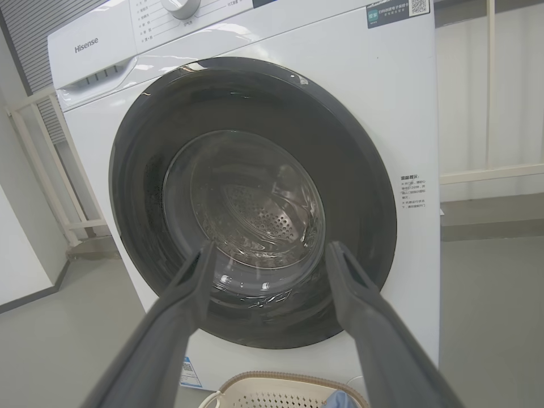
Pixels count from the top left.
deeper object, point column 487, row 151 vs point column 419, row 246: Point column 487, row 151.
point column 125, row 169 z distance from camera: 470 mm.
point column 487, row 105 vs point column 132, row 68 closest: Point column 132, row 68.
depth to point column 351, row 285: 82 mm.
